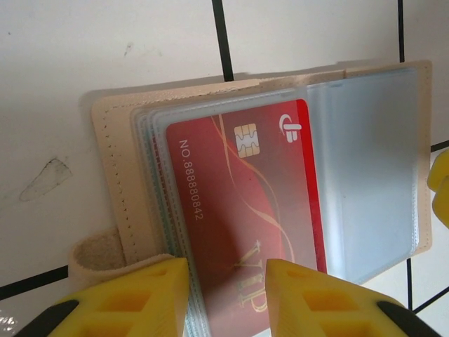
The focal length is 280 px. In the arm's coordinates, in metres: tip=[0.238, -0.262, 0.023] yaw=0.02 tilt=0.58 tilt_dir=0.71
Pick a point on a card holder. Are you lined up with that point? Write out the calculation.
Card holder: at (113, 158)
Going straight down, the gripper lands at: (221, 266)
Gap right in the image ≈ -0.033 m
Gap up in the image ≈ 0.039 m
Image right, in the arm's axes = (cos(yaw), sin(yaw)) = (cos(0.02), sin(0.02)) = (1.000, 0.020)
Image up, in the arm's axes = (-sin(yaw), cos(yaw)) = (-0.020, 1.000)
Move = gap right × image right + gap up × image up = -0.033 × (1.000, 0.020) + 0.039 × (-0.020, 1.000) = (-0.034, 0.038) m
Goal = tip + move = (0.238, -0.262) + (-0.034, 0.038) = (0.204, -0.224) m
Length of the move = √((-0.034)² + 0.038²) = 0.051 m
Lined up (within 0.02 m)? 0.051 ≥ 0.02, so no
